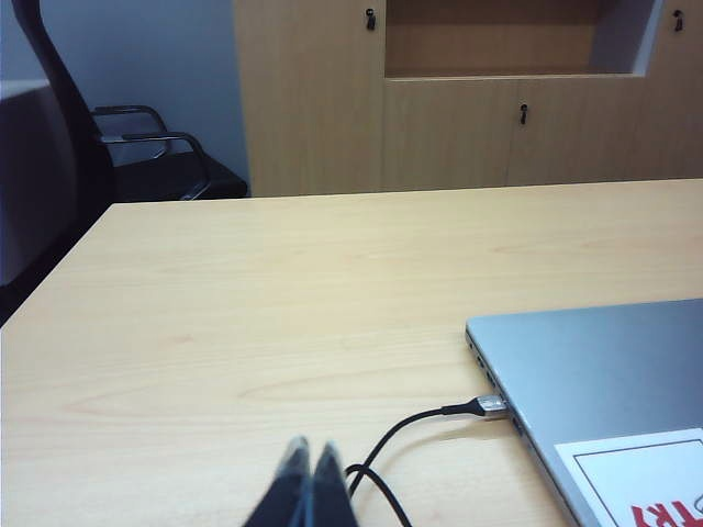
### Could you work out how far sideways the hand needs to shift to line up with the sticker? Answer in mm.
Right by 149 millimeters

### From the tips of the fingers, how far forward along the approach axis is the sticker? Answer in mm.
108 millimeters

